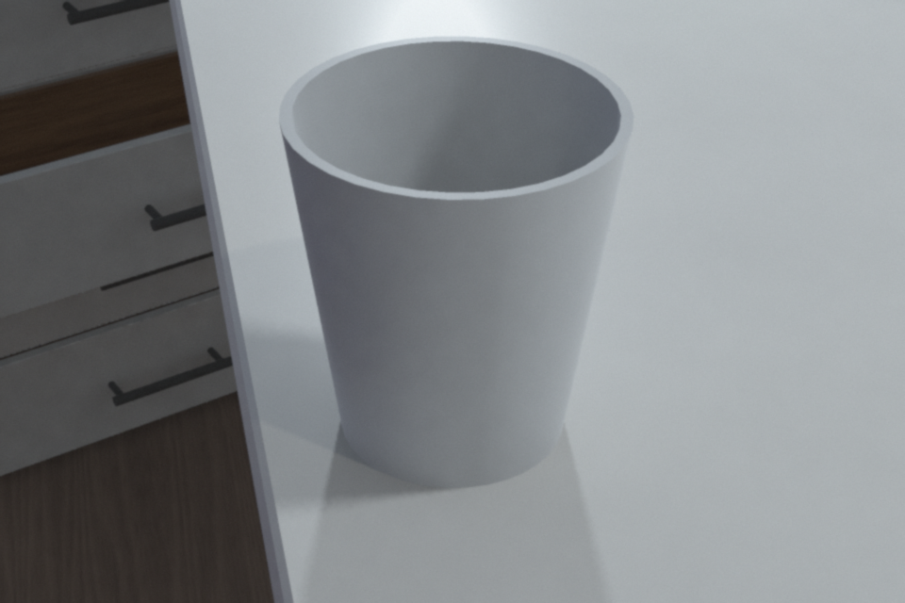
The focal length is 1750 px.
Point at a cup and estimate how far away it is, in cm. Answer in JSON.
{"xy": [460, 271], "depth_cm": 39.2}
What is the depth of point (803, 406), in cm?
46.9
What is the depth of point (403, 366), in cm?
41.5
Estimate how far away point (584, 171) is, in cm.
39.0
